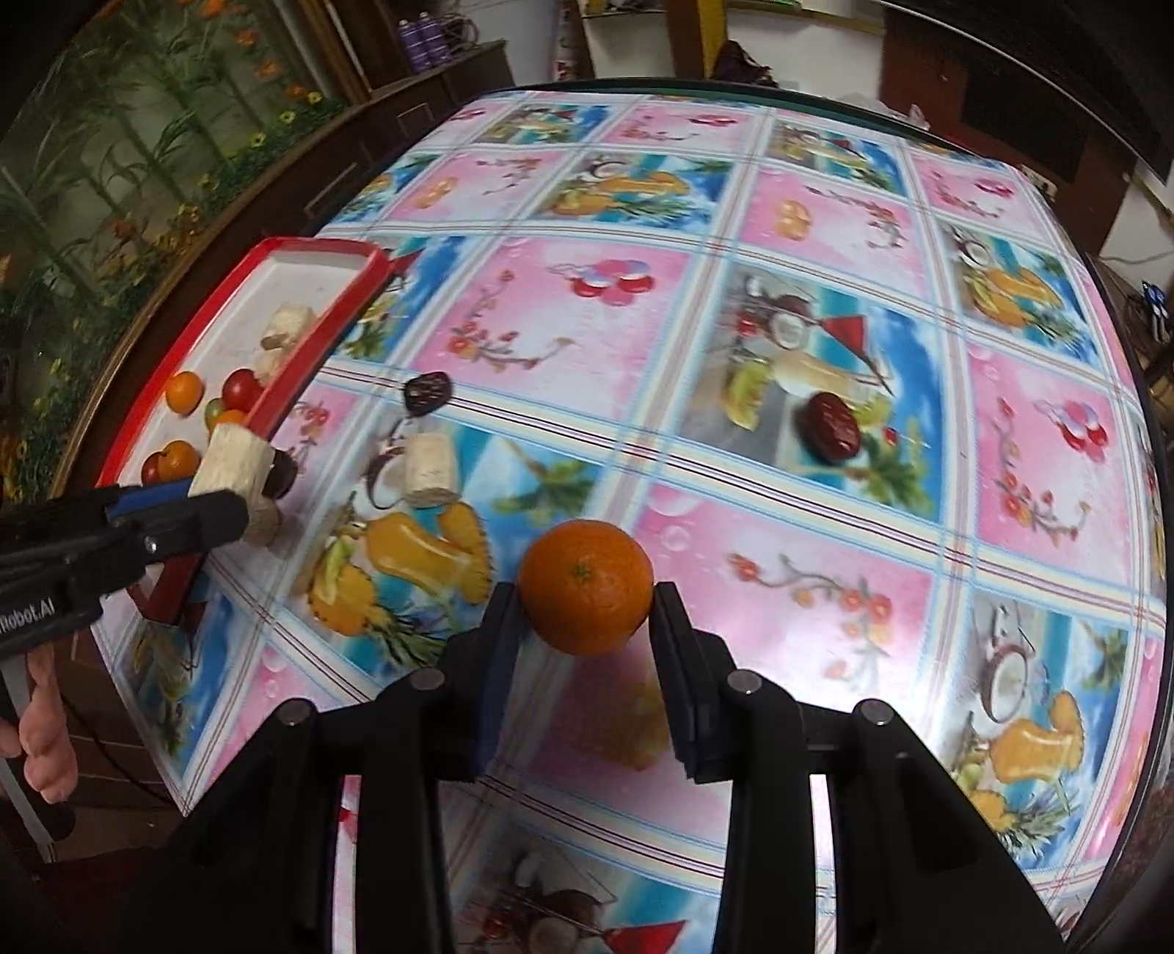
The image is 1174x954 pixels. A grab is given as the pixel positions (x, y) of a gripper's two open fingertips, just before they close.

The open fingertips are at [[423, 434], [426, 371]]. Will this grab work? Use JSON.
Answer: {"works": true}

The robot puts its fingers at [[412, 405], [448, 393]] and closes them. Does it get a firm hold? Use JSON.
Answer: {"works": false, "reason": "too_narrow"}

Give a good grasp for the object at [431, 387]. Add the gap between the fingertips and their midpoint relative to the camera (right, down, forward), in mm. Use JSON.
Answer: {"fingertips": [[394, 412], [468, 386]], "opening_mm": 42, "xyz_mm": [-75, -42, 212]}

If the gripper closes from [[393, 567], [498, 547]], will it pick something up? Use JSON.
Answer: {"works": false, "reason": "misses"}

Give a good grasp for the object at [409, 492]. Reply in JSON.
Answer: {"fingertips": [[394, 487], [486, 470]]}

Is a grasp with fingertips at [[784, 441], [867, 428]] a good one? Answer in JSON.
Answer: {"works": true}

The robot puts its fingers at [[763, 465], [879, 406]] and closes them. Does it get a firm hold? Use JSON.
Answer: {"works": true}

